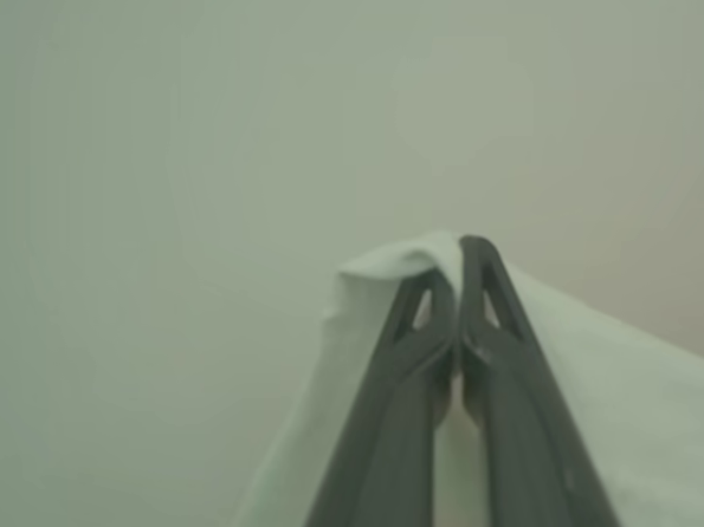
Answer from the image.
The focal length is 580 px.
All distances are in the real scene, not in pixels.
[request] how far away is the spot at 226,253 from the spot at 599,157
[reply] 172 mm
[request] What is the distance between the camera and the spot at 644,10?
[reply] 259 mm
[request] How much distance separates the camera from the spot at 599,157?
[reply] 255 mm
